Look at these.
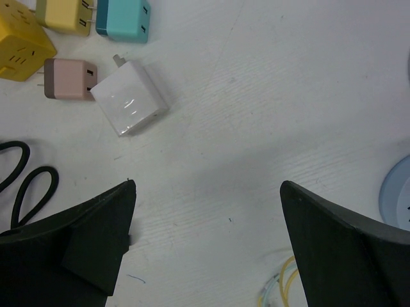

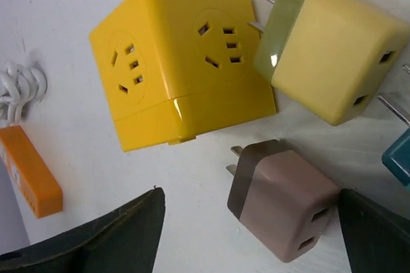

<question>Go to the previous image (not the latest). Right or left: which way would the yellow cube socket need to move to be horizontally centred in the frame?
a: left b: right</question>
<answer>b</answer>
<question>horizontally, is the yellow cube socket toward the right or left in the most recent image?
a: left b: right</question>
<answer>b</answer>
